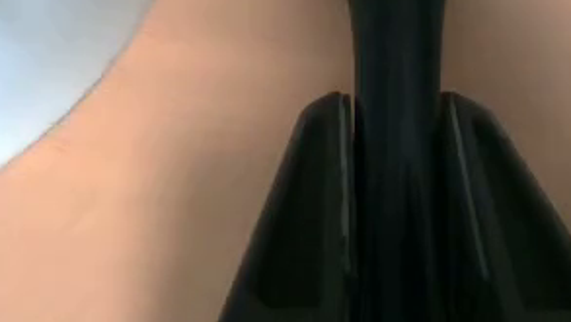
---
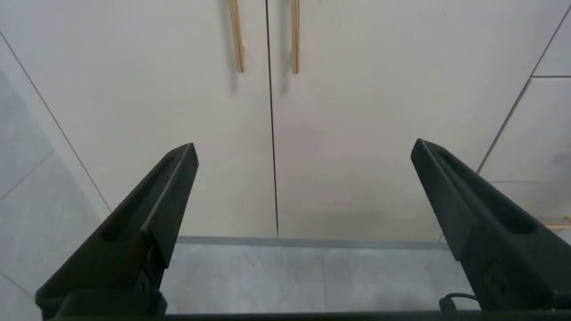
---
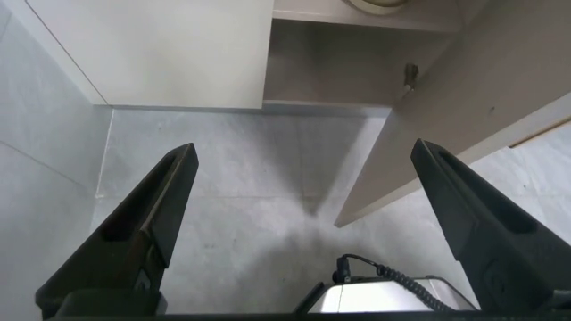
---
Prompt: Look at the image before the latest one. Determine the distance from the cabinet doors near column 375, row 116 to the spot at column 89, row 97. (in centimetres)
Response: Looks like 45.2 centimeters.

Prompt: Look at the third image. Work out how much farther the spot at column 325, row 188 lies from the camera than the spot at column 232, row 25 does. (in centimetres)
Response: Close to 33.3 centimeters.

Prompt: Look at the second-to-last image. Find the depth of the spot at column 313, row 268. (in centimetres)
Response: Around 73.7 centimeters.

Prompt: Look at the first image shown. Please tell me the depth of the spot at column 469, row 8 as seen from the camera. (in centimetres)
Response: 15.0 centimeters or so.

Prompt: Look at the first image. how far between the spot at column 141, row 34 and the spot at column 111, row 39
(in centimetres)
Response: roughly 0.7 centimeters

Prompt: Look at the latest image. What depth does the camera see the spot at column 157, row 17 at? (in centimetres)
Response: Somewhere near 46.4 centimeters.

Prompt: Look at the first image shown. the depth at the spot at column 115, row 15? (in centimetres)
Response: Its depth is about 15.7 centimeters.

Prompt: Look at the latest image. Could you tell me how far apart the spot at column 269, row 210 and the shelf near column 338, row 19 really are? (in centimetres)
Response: They're about 48.4 centimeters apart.

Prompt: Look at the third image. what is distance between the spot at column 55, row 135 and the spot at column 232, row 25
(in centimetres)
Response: I'd say 40.9 centimeters.

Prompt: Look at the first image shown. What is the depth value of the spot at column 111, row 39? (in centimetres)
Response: Roughly 15.8 centimeters.

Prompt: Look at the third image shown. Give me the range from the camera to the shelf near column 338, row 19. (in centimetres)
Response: The depth is 49.9 centimeters.

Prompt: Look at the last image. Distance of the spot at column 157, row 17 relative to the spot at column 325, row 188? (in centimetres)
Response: Somewhere around 57.3 centimeters.

